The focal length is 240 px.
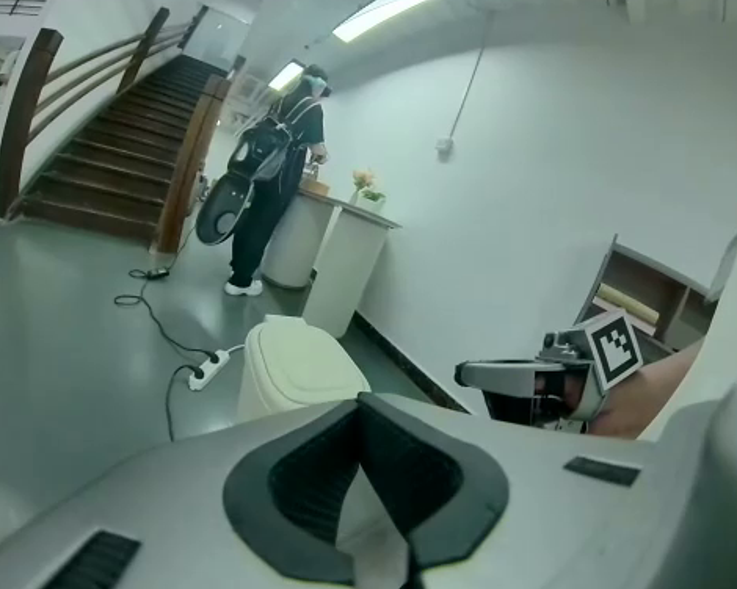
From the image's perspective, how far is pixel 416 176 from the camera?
149.1 cm

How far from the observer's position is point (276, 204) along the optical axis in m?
1.37

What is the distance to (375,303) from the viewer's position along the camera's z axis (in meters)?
1.67

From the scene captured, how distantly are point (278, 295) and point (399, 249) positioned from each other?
3.057 feet

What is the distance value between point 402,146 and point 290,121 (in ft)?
2.79

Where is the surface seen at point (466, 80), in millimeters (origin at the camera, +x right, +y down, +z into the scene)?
(694, -1455, 1200)

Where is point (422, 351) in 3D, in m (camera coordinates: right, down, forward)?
(0.314, 0.335, 1.355)

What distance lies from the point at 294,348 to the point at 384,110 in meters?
2.24

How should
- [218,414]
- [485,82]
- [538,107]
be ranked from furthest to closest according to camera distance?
[485,82] > [538,107] > [218,414]

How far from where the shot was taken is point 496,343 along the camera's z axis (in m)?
1.05

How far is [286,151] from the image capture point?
3.998ft

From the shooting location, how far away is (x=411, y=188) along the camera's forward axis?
151.0 centimetres

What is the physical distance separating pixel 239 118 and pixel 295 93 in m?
5.54

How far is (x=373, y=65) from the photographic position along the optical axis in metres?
2.01

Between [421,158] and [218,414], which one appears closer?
[218,414]

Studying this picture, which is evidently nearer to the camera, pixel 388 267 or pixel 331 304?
pixel 331 304

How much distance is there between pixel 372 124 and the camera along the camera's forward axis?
190.1 centimetres

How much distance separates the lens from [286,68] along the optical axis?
7.404 feet

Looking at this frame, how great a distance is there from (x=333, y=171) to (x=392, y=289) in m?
1.58

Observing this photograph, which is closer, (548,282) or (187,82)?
(548,282)

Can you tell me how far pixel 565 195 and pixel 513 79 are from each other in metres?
0.85

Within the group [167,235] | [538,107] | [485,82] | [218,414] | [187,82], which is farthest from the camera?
[187,82]

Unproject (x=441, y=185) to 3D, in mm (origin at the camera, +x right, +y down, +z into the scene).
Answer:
(455, -668, 1342)
